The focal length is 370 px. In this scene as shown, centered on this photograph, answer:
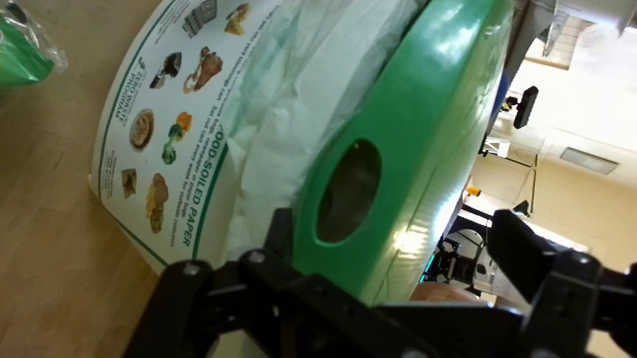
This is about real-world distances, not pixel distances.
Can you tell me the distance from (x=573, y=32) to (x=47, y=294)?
2850mm

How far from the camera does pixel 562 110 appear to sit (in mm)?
3227

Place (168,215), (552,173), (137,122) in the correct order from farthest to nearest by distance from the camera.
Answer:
(552,173) > (137,122) > (168,215)

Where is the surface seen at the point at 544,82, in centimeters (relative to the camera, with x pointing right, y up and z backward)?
(179.4, 79.4, -293.4)

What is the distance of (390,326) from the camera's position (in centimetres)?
7.7

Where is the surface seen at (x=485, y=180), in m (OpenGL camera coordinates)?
(2.086, 0.010, -4.625)

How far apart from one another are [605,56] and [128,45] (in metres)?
2.925

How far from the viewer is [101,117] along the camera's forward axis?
0.274 m

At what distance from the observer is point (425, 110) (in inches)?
6.35

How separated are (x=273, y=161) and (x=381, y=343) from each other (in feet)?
0.344

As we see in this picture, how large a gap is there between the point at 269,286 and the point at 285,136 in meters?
0.080

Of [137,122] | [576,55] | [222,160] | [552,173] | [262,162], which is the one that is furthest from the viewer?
[552,173]

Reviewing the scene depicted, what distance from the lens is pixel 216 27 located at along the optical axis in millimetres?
234

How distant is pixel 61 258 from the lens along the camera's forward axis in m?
0.303

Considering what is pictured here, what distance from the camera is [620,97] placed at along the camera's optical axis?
2677 millimetres

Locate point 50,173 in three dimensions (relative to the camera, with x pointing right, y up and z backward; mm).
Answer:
(-200, 6, -270)

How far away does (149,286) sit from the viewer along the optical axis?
0.398 meters

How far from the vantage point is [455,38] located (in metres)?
0.166

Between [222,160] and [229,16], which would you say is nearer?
[222,160]

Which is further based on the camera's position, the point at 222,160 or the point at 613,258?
the point at 613,258

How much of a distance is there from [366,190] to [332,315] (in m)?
0.091

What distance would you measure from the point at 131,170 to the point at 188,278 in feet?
0.568
